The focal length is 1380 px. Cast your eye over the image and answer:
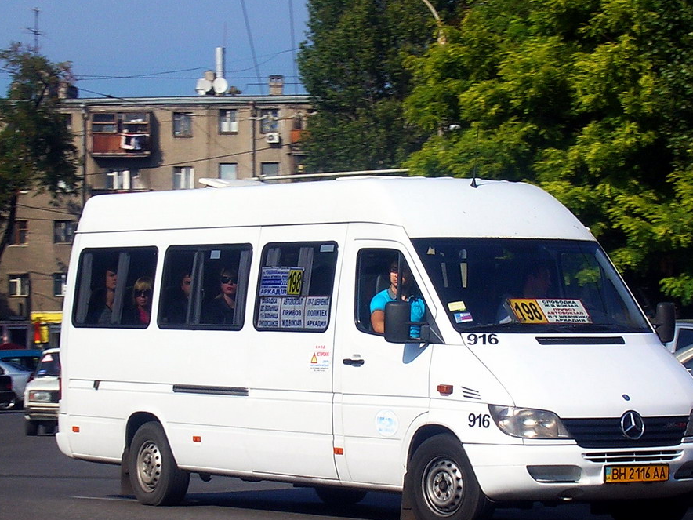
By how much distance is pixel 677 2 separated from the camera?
2042 centimetres

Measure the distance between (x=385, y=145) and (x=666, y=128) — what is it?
2523cm

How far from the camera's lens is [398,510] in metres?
11.9

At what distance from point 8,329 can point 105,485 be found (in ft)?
196

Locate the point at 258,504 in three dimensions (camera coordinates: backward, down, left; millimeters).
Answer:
(-12666, 2236, 806)

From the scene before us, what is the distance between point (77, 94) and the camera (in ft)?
239

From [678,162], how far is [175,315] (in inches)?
471

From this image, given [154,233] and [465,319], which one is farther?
[154,233]

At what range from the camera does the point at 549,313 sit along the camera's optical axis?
970 centimetres

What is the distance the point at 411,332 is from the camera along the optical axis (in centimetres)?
967

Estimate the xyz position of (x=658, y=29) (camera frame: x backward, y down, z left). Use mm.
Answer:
(-20957, -3527, -4768)

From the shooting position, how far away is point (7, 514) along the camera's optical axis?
11.7 metres

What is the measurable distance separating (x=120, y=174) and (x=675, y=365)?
63.4m

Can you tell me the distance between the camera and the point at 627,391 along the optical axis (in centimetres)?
908

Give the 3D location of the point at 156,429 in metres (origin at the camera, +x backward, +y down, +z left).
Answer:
(-12.18, 1.49, 1.67)

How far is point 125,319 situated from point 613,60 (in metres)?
11.7

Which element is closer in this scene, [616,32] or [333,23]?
[616,32]

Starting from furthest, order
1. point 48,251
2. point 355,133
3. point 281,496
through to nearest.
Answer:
1. point 48,251
2. point 355,133
3. point 281,496

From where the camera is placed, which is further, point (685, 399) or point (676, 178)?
point (676, 178)

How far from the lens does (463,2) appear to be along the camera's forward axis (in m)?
39.3

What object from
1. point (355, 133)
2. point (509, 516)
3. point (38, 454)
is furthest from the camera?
point (355, 133)

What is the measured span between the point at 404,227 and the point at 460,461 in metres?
1.84

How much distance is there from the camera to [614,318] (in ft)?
32.6
